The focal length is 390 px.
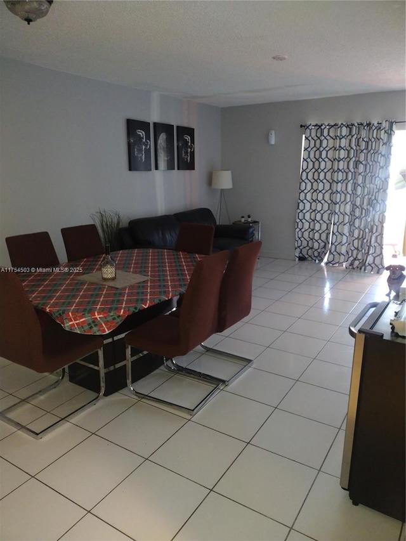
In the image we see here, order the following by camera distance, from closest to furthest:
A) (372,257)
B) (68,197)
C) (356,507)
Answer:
(356,507) < (68,197) < (372,257)

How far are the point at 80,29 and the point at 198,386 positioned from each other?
260 cm

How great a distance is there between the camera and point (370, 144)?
5.26 meters

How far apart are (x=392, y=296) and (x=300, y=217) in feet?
13.6

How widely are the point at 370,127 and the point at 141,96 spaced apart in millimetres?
3045

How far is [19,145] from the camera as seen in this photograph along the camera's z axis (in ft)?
11.7

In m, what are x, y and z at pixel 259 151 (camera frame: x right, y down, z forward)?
(0.90, -1.90, 6.20)

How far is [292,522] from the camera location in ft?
5.50

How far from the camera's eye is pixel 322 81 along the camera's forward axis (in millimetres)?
4348

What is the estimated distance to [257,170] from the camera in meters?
6.29

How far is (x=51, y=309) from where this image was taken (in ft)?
7.01

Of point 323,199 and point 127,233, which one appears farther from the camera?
point 323,199

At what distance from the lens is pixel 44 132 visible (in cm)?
377

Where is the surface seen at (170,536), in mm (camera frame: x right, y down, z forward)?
(-137, 1112, 1625)

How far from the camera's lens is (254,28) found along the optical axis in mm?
2645

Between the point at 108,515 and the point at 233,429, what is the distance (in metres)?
0.82

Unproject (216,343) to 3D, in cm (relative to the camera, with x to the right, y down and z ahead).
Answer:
(12, 63, 335)

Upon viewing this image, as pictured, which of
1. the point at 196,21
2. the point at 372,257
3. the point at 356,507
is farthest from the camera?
the point at 372,257

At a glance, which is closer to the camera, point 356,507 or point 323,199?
point 356,507

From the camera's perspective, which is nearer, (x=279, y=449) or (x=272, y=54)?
(x=279, y=449)

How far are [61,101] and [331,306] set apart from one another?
3.51m

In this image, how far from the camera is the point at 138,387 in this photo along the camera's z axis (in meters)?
2.71

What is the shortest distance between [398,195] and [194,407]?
456cm
